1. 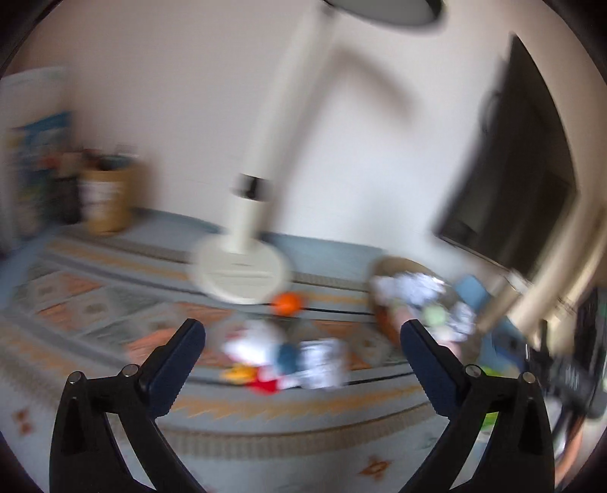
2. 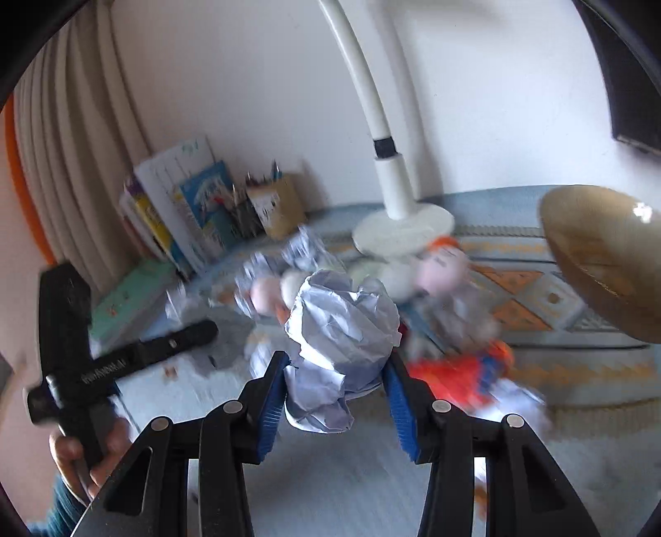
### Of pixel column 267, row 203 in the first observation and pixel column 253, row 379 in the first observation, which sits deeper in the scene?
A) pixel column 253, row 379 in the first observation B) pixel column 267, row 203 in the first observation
B

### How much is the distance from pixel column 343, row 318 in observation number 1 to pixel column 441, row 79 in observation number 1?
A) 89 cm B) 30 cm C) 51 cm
C

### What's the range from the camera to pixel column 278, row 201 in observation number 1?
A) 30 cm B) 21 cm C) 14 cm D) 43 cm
D

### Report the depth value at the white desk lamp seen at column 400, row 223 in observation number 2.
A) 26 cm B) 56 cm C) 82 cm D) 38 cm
D

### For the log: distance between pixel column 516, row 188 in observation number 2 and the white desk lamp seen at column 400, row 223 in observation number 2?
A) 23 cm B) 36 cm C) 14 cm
A

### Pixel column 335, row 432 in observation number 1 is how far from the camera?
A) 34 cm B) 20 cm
B

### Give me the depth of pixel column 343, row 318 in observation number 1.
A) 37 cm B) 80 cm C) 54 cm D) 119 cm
A

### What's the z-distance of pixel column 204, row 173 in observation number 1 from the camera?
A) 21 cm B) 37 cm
B

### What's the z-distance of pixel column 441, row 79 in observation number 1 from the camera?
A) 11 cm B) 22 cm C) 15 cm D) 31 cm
D

